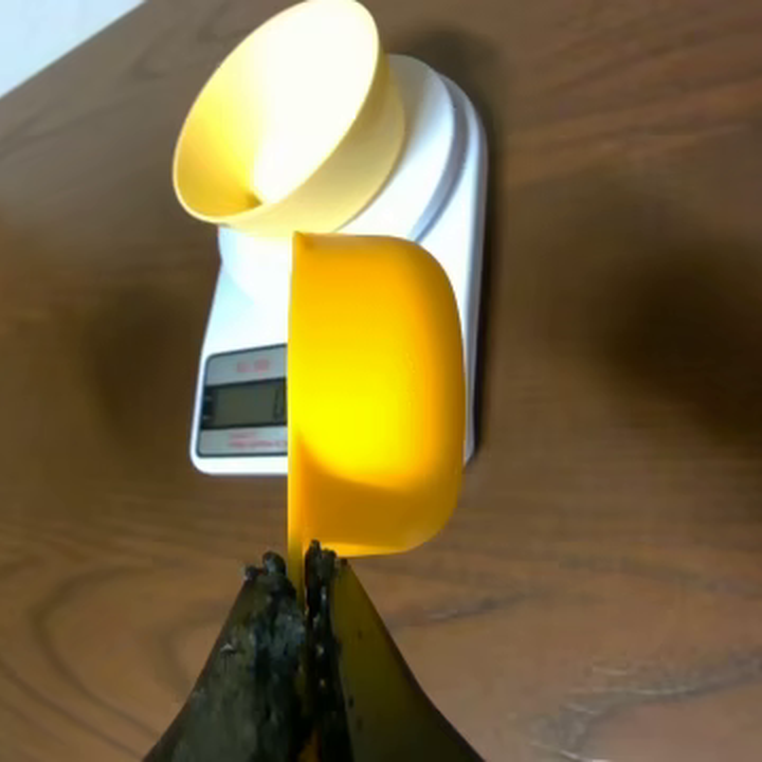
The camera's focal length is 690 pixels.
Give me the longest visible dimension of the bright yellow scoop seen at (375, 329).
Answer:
5.0 cm
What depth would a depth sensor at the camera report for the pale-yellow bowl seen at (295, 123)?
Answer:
35.5 cm
